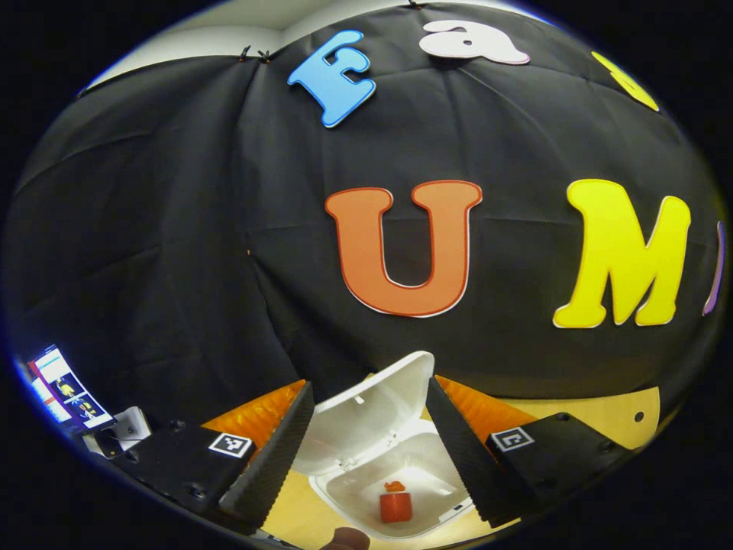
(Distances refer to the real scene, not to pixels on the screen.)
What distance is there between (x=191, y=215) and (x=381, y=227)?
1.770 feet

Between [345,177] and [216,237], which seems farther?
[216,237]

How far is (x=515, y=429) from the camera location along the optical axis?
6.3 centimetres

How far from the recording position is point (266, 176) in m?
0.549

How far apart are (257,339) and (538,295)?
0.741 meters

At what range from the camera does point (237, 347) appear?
643 mm

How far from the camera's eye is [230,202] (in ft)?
2.006

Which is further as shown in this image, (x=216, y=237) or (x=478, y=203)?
(x=216, y=237)

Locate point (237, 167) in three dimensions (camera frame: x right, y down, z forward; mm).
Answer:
(-383, -363, 588)

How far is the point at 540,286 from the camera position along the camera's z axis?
33.5cm

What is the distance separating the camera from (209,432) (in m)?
0.062

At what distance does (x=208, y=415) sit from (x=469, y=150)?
42.25 inches

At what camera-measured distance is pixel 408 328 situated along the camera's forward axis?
1.602 feet

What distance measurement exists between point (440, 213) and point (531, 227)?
0.157 m

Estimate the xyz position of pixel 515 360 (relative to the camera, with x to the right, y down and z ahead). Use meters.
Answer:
(0.295, 0.193, 0.392)

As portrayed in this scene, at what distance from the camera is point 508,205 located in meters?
0.331

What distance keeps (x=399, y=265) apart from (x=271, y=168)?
1.406ft

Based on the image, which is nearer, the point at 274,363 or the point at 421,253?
the point at 421,253

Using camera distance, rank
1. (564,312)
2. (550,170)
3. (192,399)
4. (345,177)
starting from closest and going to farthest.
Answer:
(550,170), (564,312), (345,177), (192,399)

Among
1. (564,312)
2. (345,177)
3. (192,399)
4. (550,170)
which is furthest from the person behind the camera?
(192,399)

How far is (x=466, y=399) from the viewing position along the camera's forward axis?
0.107 meters

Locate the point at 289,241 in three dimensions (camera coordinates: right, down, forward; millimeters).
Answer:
(-189, -94, 568)

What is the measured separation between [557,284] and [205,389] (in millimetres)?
957
